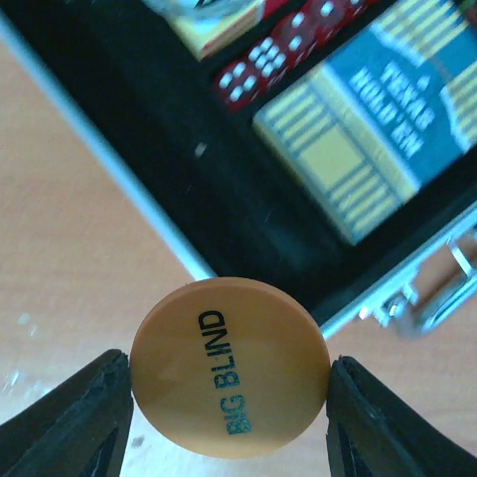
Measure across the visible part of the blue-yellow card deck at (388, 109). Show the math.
Physical span: about 9.2 cm
Edge pixels: (301, 182), (476, 37)
Apparent span = sqrt((476 - 301)^2 + (182 - 37)^2) = 227 px
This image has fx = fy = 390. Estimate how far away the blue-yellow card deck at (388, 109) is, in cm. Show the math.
Depth = focal length * physical span / apparent span = 390 * 9.2 / 227 = 15.8 cm
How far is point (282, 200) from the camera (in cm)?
16.8
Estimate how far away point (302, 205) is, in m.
0.17
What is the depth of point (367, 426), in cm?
6.9
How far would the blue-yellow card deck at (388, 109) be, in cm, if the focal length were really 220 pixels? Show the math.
Depth = focal length * physical span / apparent span = 220 * 9.2 / 227 = 8.9 cm
